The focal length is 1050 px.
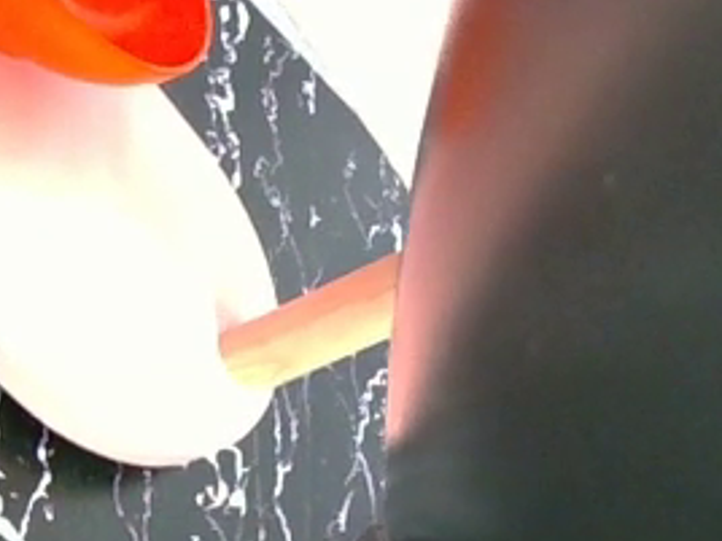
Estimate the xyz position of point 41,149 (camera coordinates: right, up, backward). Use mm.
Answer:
(-116, 43, -417)

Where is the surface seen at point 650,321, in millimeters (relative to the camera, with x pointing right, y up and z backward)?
(18, -3, -64)

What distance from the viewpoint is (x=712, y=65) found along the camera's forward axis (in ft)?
0.201

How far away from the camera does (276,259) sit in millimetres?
582

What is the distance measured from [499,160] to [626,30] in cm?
1.6

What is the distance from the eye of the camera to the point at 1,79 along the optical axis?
41.4 cm

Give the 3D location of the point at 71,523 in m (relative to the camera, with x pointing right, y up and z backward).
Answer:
(-0.104, -0.092, -0.385)

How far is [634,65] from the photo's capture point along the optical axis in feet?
0.222

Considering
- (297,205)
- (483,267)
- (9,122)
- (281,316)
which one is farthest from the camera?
(297,205)

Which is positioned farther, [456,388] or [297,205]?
[297,205]

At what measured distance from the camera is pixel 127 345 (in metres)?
0.408

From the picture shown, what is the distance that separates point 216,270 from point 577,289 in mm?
413

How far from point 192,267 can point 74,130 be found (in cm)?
7.1

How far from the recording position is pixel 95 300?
0.406 metres

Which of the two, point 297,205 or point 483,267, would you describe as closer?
point 483,267

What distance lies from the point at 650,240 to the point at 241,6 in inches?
24.74

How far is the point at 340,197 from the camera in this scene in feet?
2.226

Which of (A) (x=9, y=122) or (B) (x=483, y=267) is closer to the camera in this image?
(B) (x=483, y=267)

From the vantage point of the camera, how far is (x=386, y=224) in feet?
2.359

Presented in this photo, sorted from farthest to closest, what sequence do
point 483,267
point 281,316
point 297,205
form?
point 297,205 → point 281,316 → point 483,267

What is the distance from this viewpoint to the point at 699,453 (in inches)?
2.35
